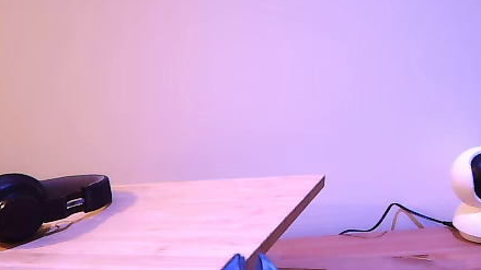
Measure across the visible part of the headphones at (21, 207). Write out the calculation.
Real size ≈ 6.9 cm
Edge pixels: (21, 174), (21, 241)
Size in pixels = 241 - 174 = 67 px
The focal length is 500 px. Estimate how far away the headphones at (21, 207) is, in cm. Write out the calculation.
Distance = focal length × real size / size in pixels = 500 × 6.9 / 67 = 51.5 cm
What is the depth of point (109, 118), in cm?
83.1
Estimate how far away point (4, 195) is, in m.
0.503
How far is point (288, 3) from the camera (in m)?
0.723
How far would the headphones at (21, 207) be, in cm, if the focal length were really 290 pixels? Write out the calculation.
Distance = focal length × real size / size in pixels = 290 × 6.9 / 67 = 29.9 cm
